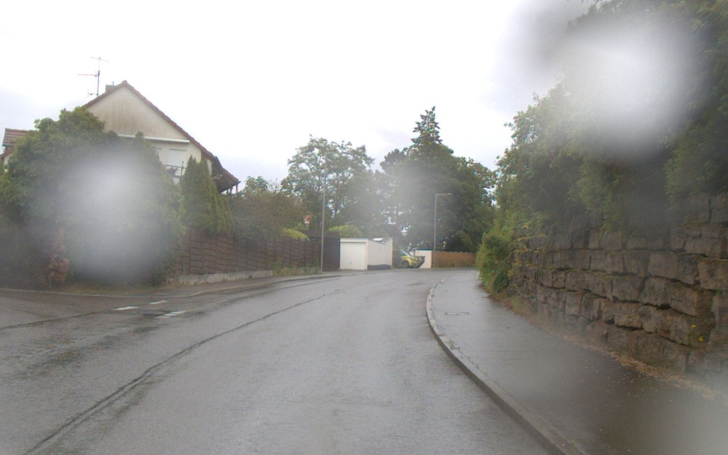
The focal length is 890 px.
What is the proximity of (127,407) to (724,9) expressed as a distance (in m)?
6.36

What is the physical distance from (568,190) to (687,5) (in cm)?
995

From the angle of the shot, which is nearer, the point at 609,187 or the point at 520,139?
the point at 609,187

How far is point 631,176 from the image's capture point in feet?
41.1

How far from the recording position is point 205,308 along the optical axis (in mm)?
23451

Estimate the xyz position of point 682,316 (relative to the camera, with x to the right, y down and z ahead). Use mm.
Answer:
(3980, 1063, 11365)

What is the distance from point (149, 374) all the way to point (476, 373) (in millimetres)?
4145

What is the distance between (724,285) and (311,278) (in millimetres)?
40863

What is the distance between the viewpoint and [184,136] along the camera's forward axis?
40.7 meters

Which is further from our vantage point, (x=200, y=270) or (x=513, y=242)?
(x=200, y=270)

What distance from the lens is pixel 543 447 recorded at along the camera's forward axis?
24.4 ft

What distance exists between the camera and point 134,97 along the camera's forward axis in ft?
131

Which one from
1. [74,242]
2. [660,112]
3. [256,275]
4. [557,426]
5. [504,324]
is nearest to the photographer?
[557,426]

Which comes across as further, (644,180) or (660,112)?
(644,180)

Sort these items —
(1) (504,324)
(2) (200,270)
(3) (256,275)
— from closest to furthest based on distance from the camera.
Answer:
(1) (504,324), (2) (200,270), (3) (256,275)

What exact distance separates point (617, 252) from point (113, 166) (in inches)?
656

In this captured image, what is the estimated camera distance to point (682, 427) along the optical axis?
311 inches

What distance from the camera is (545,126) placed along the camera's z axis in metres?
17.6

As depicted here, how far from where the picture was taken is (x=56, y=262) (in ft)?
84.6

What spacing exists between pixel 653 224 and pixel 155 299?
16760 mm

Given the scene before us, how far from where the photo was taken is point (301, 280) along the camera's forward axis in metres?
46.9

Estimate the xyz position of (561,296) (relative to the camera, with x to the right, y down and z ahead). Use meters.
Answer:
(4.00, 1.36, 18.36)

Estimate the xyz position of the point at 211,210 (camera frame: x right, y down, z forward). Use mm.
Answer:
(-6235, -635, 36133)
